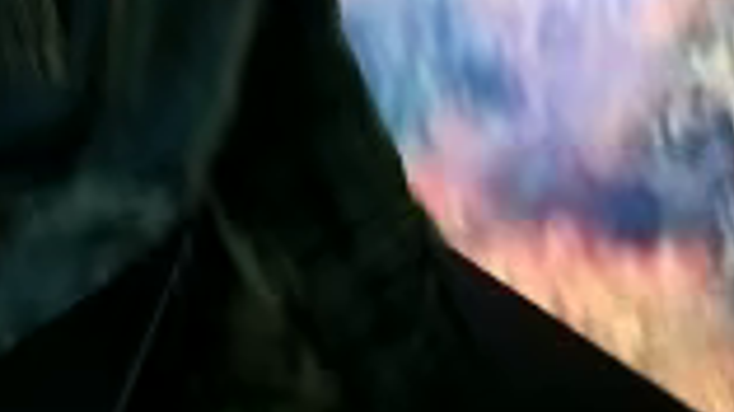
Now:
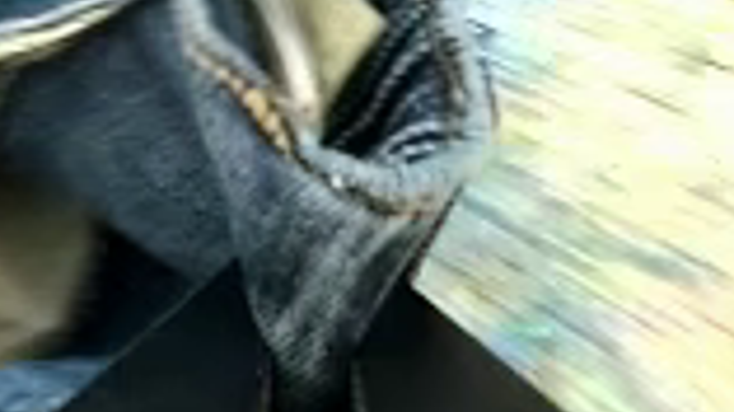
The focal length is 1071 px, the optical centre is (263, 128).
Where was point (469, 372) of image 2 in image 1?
on the gripper
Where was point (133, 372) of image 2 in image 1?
on the gripper
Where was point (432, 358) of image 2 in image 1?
on the gripper
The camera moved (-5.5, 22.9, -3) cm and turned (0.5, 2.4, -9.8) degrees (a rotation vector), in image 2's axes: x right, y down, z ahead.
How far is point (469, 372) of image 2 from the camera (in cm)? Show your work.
In image 1: it moves with the camera, so can't triangulate
Estimated depth ≈ 11.8 cm
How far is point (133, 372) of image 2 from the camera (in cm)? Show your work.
In image 1: it moves with the camera, so can't triangulate
Estimated depth ≈ 11.7 cm
